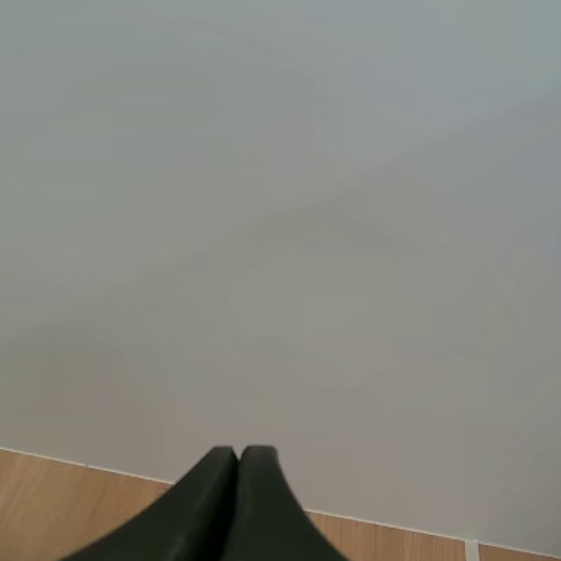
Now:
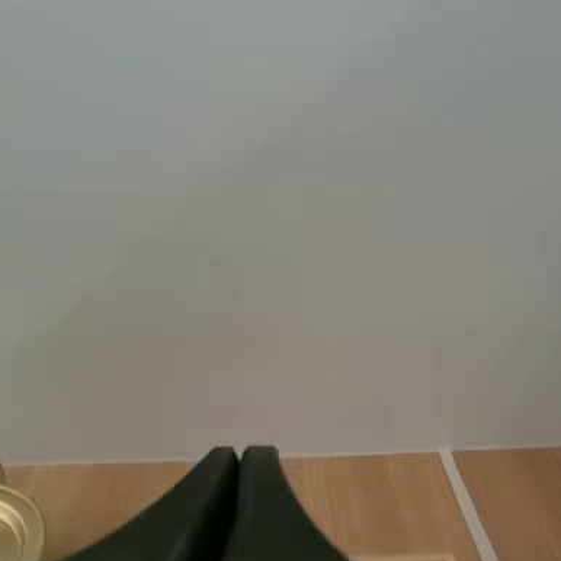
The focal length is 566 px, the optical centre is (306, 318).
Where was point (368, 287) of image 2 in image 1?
[436, 375]
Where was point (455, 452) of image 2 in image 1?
[482, 546]
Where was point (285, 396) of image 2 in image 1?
[306, 454]
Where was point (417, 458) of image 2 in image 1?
[438, 544]
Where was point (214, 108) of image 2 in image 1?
[294, 133]
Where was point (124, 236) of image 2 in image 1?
[148, 258]
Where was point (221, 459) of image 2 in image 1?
on the gripper
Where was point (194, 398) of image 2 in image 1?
[202, 434]
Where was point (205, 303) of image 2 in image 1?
[234, 348]
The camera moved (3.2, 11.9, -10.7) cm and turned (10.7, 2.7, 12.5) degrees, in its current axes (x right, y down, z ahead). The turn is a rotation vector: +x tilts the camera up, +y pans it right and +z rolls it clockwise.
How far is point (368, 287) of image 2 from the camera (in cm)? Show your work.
Match in image 1: (436, 375)
Lens distortion: small
Corrected for the turn = (436, 375) rotated by (-10.7, -2.7, -12.5) degrees = (433, 455)
Parallax in y = 455 - 287 = 168 px
Pixels from centre = 455 - 318 = 137 px
Depth = (focal length · move down - pixels from centre · move ahead) / parallax = (566 · 11.9 - 137 · (-10.7)) / 168 = (6735.4 - (-1465.9)) / 168 = 8201.3 / 168 = 48.8 cm
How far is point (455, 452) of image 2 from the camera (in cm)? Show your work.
Match in image 1: (482, 546)
Lens distortion: small
Corrected for the turn = (482, 546) rotated by (-10.7, -2.7, -12.5) degrees = (528, 628)
Parallax in y = 628 - 452 = 176 px
Pixels from centre = 628 - 318 = 310 px
Depth = (focal length · move down - pixels from centre · move ahead) / parallax = (566 · 11.9 - 310 · (-10.7)) / 176 = (6735.4 - (-3317)) / 176 = 10052.4 / 176 = 57.1 cm
